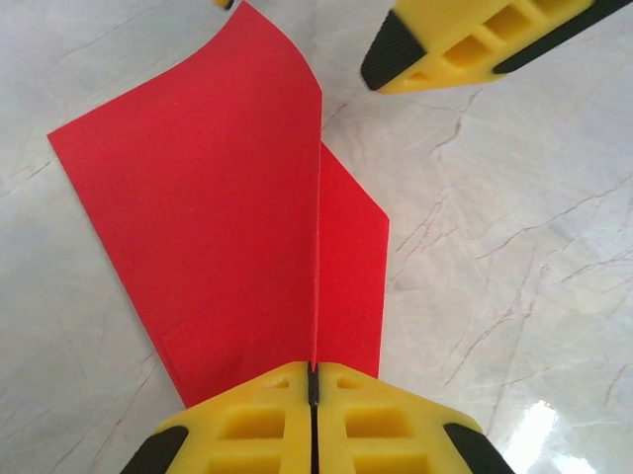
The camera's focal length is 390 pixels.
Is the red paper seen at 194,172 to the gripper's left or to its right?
Left
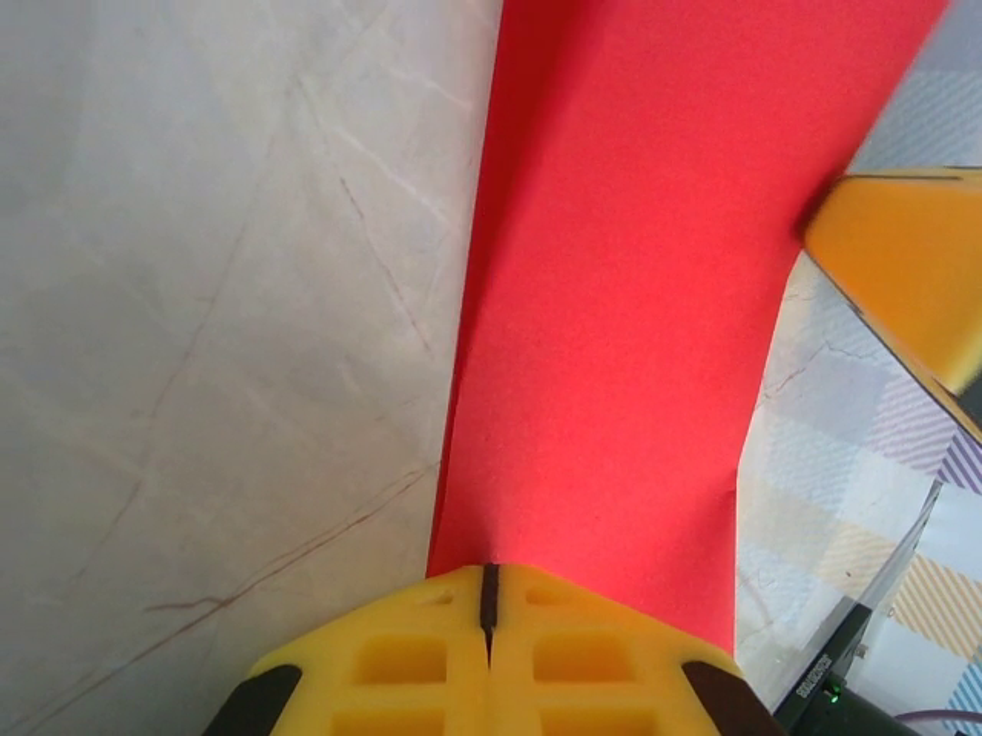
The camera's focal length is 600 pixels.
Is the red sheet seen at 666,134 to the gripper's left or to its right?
Right
